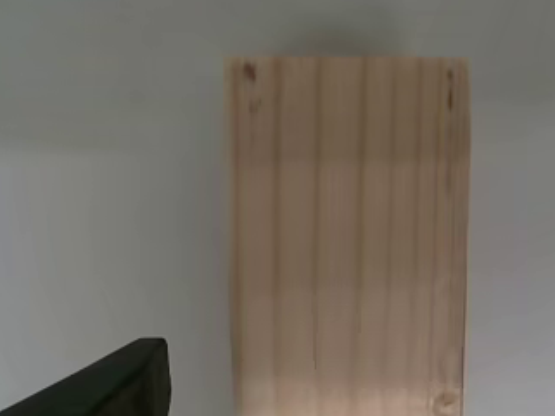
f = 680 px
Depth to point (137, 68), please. Somewhere near 16.2 centimetres.
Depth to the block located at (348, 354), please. It's 10.3 centimetres away.
